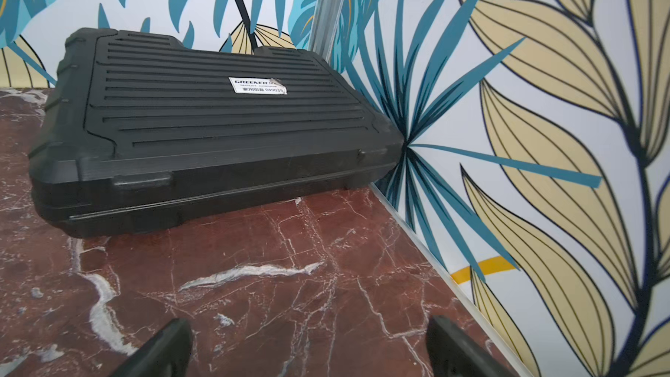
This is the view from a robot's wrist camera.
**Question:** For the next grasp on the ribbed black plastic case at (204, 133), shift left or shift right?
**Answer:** Left for the ribbed black plastic case.

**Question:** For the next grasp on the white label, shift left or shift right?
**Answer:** Left for the white label.

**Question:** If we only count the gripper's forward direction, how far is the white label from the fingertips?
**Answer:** Around 274 mm to go.

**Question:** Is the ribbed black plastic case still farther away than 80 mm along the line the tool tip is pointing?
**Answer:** yes

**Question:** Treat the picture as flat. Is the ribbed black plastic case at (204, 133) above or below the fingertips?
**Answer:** The ribbed black plastic case at (204, 133) appears above the fingertips in the picture.

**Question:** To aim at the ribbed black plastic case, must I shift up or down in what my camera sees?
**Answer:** Up, in the image.

